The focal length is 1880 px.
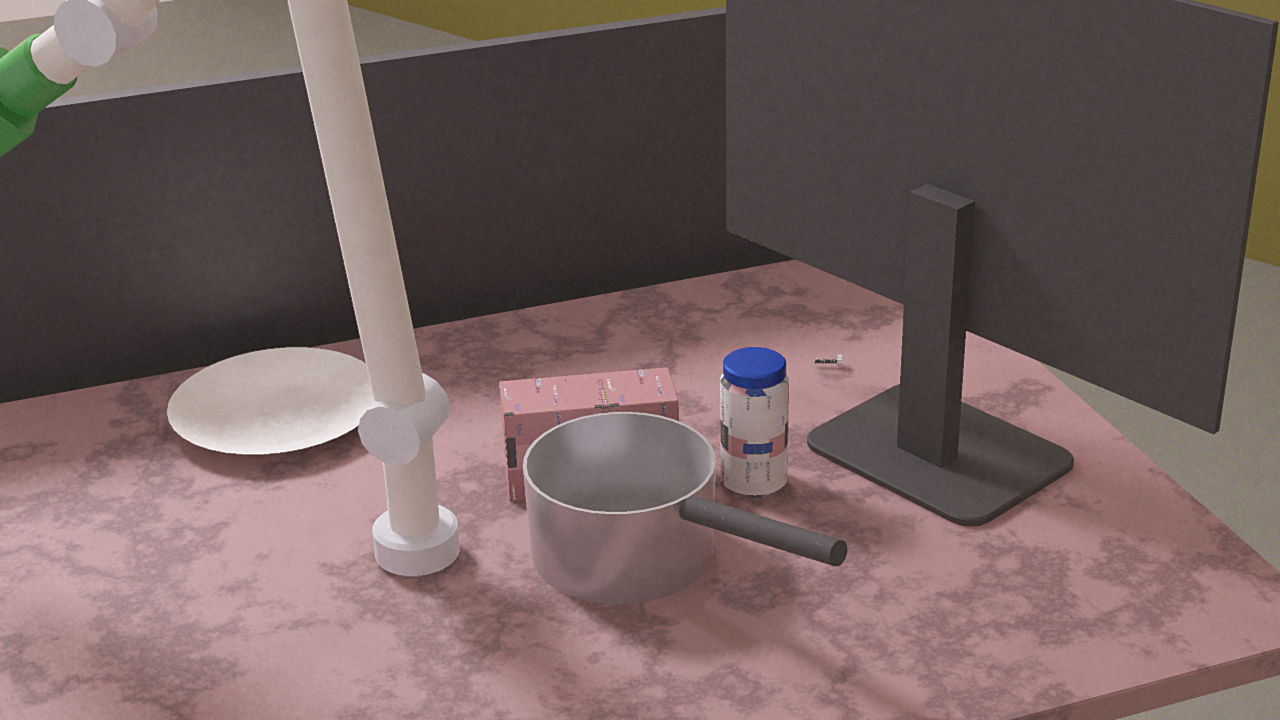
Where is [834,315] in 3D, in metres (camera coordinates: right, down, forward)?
(0.217, -0.050, 2.093)

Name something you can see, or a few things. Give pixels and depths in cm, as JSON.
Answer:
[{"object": "jar", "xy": [754, 421], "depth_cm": 172.5}, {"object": "plate", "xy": [272, 400], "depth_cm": 194.7}]

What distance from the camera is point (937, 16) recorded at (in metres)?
1.64

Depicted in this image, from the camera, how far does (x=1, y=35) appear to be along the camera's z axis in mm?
5603

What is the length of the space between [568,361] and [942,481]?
0.45 metres

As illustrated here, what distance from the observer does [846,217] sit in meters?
1.81

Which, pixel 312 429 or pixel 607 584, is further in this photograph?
pixel 312 429

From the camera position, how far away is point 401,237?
6.785ft

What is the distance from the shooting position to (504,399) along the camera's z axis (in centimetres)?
175.5

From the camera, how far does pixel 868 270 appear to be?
1809 millimetres

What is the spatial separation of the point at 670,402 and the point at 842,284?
47.8 cm

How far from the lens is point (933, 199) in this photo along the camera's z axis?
1680mm

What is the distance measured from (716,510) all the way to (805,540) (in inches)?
3.98

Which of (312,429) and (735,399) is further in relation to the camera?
(312,429)

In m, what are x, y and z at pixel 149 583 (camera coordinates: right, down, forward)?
(-0.437, 0.199, 1.672)

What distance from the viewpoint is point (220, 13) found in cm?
573.7

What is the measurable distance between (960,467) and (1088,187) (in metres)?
0.33
